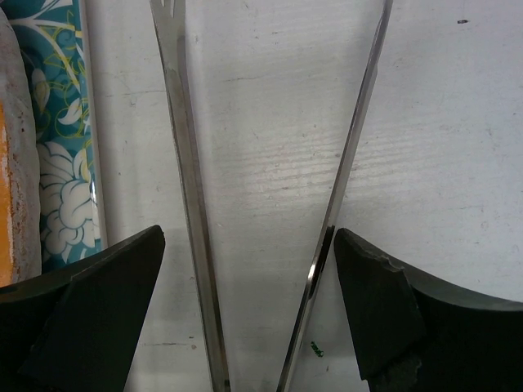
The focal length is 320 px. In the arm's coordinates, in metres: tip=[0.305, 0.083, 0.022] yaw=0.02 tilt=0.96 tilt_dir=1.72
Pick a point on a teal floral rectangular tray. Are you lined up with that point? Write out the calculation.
Teal floral rectangular tray: pixel (50, 26)
Going straight down, the gripper lands at: (252, 235)
Offset right in the image: about -0.114 m
Offset up in the image: about 0.114 m
Image right, in the arm's axes = (cos(yaw), sin(yaw)) = (cos(0.02), sin(0.02)) = (1.000, 0.020)
Image up, in the arm's axes = (-sin(yaw), cos(yaw)) = (-0.020, 1.000)
Move = offset right * image right + offset up * image up = -0.114 * (1.000, 0.020) + 0.114 * (-0.020, 1.000) = (-0.116, 0.112) m
Goal = tip + move = (0.305, 0.083) + (-0.116, 0.112) = (0.189, 0.195) m
Length of the move = sqrt((-0.116)^2 + 0.112^2) = 0.161 m
Lined up (within 0.02 m)? 0.161 >= 0.02, so no
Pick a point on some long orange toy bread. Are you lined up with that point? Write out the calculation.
Long orange toy bread: pixel (20, 259)
Going straight down, the gripper lands at: (252, 235)
Offset right in the image: about -0.098 m
Offset up in the image: about -0.011 m
Image right, in the arm's axes = (cos(yaw), sin(yaw)) = (cos(0.02), sin(0.02)) = (1.000, 0.020)
Image up, in the arm's axes = (-sin(yaw), cos(yaw)) = (-0.020, 1.000)
Move = offset right * image right + offset up * image up = -0.098 * (1.000, 0.020) + (-0.011) * (-0.020, 1.000) = (-0.098, -0.013) m
Goal = tip + move = (0.305, 0.083) + (-0.098, -0.013) = (0.207, 0.070) m
Length of the move = sqrt((-0.098)^2 + (-0.013)^2) = 0.099 m
Lined up (within 0.02 m)? 0.099 >= 0.02, so no
